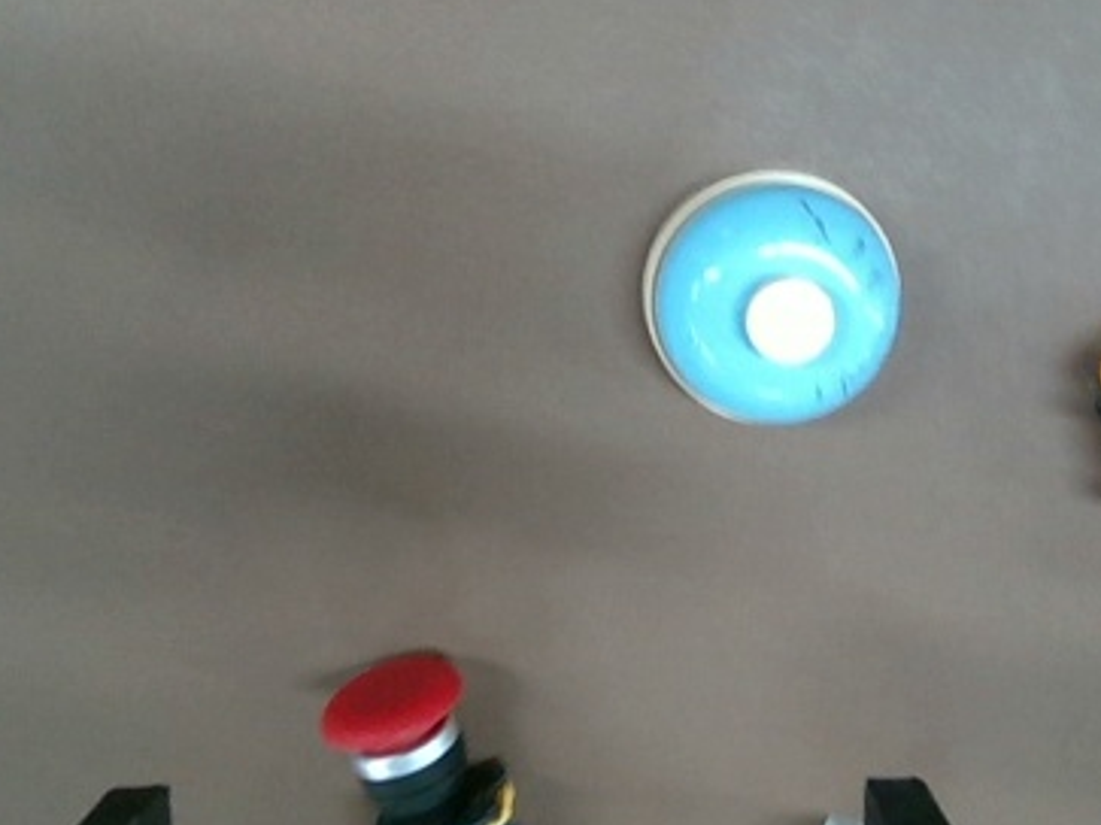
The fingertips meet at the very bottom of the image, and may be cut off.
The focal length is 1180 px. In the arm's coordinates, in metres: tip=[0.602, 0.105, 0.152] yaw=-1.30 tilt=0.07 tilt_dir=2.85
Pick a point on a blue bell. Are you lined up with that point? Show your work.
Blue bell: pixel (777, 298)
Spot straight below the gripper: (572, 491)
Error right in the picture ≈ 0.050 m
Error up in the picture ≈ 0.056 m
Picture right, in the arm's axes = (cos(yaw), sin(yaw)) = (cos(-1.30), sin(-1.30)) = (0.267, -0.964)
Picture up, in the arm's axes = (-sin(yaw), cos(yaw)) = (0.964, 0.267)
Move = error right × picture right + error up × picture up = 0.050 × (0.267, -0.964) + 0.056 × (0.964, 0.267) = (0.067, -0.033) m
Target = tip + move = (0.602, 0.105) + (0.067, -0.033) = (0.669, 0.072) m
Distance to move = √(0.067² + (-0.033)²) = 0.075 m
Lined up (within 0.02 m)? 0.075 ≥ 0.02, so no
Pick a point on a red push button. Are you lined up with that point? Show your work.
Red push button: pixel (426, 811)
Spot straight below the gripper: (572, 491)
Error right in the picture ≈ -0.039 m
Error up in the picture ≈ -0.081 m
Picture right, in the arm's axes = (cos(yaw), sin(yaw)) = (cos(-1.30), sin(-1.30)) = (0.267, -0.964)
Picture up, in the arm's axes = (-sin(yaw), cos(yaw)) = (0.964, 0.267)
Move = error right × picture right + error up × picture up = -0.039 × (0.267, -0.964) + (-0.081) × (0.964, 0.267) = (-0.088, 0.016) m
Target = tip + move = (0.602, 0.105) + (-0.088, 0.016) = (0.514, 0.121) m
Distance to move = √((-0.088)² + 0.016²) = 0.089 m
Lined up (within 0.02 m)? 0.089 ≥ 0.02, so no
